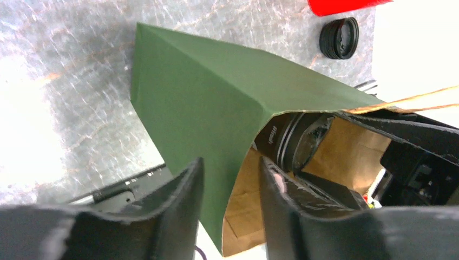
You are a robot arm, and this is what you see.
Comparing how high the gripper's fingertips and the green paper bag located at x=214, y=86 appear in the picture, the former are lower.
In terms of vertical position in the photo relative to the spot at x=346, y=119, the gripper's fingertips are further down.
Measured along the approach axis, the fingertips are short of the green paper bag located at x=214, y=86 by 42 millimetres.
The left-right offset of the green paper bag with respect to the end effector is 10 millimetres to the left.
